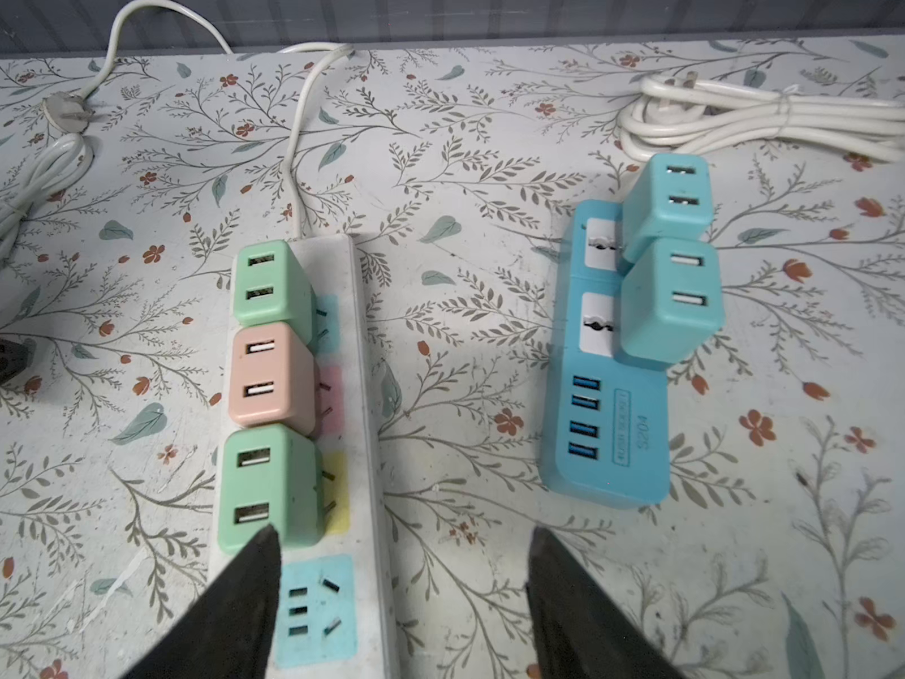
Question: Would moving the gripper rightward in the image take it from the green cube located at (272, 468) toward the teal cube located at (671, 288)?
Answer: Yes

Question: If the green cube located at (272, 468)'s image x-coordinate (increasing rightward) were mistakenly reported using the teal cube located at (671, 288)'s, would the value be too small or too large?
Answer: Too large

